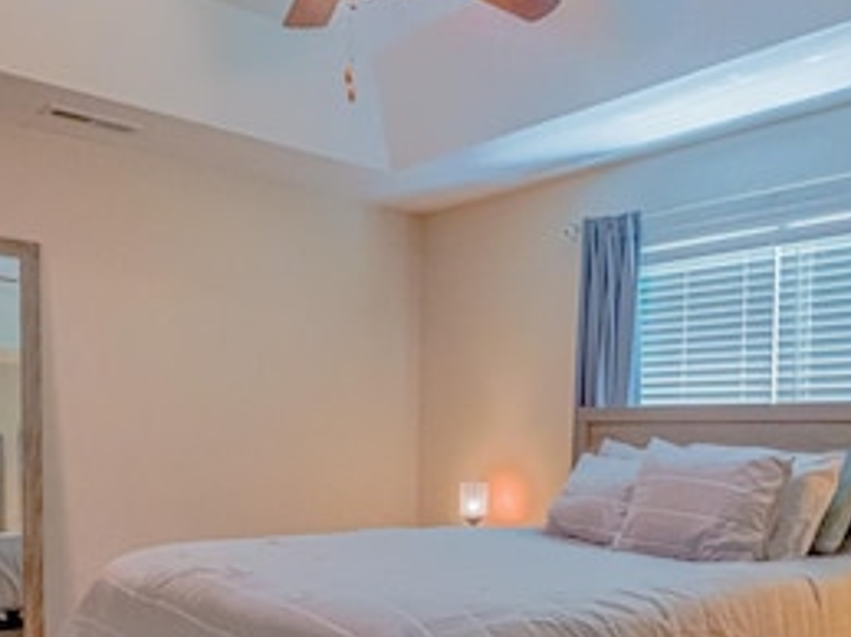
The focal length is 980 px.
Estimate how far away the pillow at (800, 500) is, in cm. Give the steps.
Opposite edges: (814, 453), (794, 560)
True size ≈ 34.5 cm
Apparent size = √((814 − 794)² + (560 − 453)²) = 109 px
Distance from the camera = focal length × true size / apparent size = 980 × 34.5 / 109 = 310.2 cm
